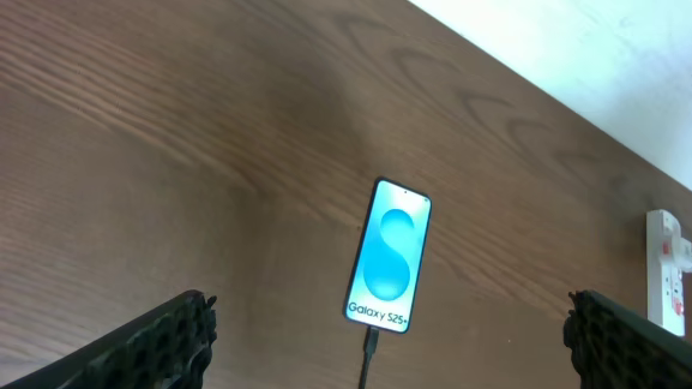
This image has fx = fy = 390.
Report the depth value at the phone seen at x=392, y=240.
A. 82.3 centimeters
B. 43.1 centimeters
B. 43.1 centimeters
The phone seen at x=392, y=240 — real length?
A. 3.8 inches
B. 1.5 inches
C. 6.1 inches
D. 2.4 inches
C. 6.1 inches
